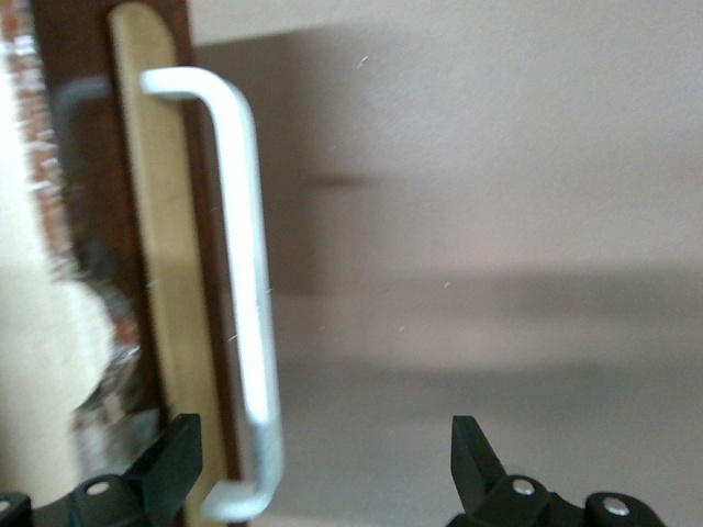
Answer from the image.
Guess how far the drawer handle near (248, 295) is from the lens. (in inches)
~5.8 inches.
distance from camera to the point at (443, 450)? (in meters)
~0.307 meters.
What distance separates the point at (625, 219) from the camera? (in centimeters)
~25.1 centimeters.
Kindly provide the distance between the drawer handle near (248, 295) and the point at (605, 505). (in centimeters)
~11.6 centimeters.
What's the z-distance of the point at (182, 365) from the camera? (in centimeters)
~15.6 centimeters.
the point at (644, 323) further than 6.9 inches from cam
Yes.
